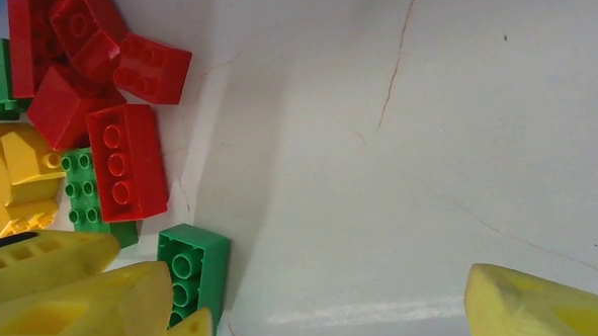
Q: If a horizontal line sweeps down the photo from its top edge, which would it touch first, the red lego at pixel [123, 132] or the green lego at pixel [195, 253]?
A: The red lego.
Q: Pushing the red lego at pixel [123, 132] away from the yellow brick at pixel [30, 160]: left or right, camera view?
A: Right.
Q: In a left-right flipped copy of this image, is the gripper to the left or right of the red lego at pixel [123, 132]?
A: Left.
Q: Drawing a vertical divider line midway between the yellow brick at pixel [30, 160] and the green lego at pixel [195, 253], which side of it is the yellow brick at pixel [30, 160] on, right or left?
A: Left.
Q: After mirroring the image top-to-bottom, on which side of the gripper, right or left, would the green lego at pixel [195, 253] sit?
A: Left.
